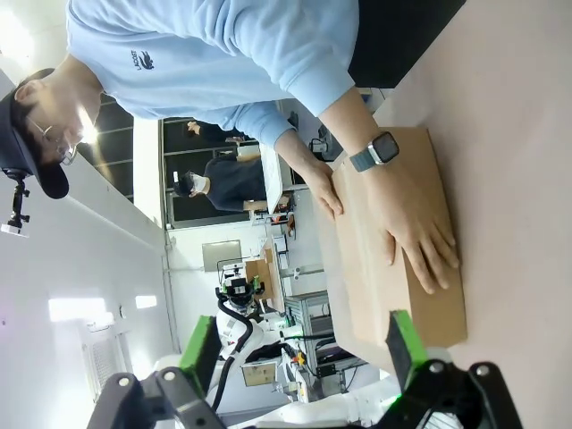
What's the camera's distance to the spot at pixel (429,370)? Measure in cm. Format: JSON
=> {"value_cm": 9.1}
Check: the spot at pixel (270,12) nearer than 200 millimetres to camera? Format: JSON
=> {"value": false}
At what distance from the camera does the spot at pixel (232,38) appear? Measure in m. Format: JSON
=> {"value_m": 0.391}
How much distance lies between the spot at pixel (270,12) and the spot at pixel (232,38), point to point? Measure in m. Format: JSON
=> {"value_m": 0.066}
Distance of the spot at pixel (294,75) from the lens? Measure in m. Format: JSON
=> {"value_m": 0.390}
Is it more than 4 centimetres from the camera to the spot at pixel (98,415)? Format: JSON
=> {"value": true}
